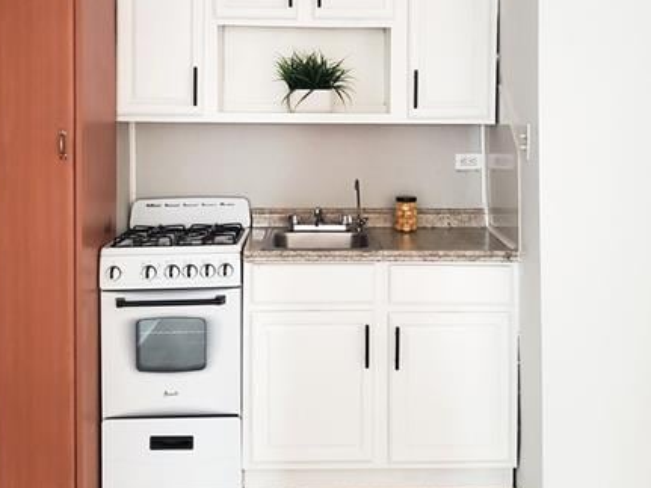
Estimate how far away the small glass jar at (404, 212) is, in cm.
367.8
